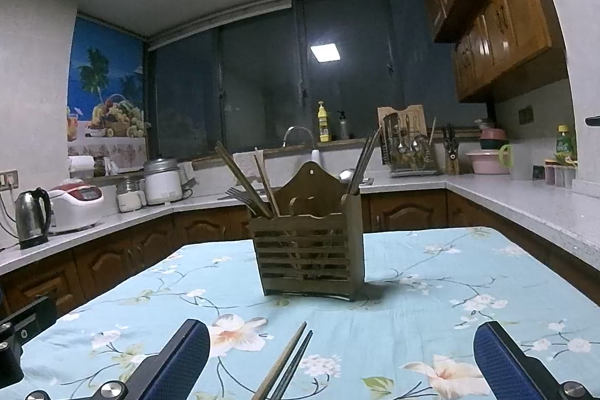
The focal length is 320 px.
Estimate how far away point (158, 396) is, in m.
0.067
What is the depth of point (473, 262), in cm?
48.8
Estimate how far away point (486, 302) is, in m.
0.348
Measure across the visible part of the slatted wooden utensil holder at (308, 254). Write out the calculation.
Physical size ~ 18.8 cm
Edge pixels: (304, 165), (308, 294)
Size in the image = sqrt((308 - 304)**2 + (294 - 165)**2) = 129 px
